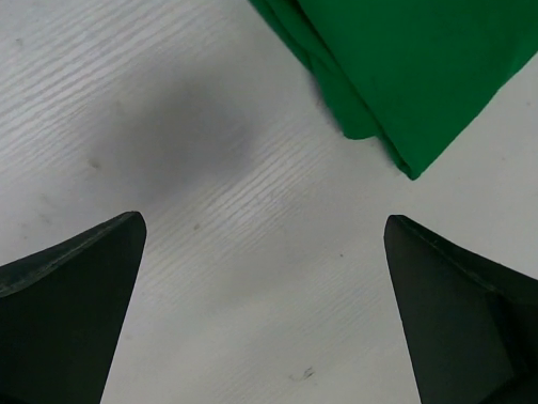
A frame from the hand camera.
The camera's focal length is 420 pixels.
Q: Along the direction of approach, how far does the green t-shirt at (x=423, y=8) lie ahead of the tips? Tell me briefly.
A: It's 4.8 inches.
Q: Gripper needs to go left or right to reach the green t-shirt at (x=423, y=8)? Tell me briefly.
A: Should be right.
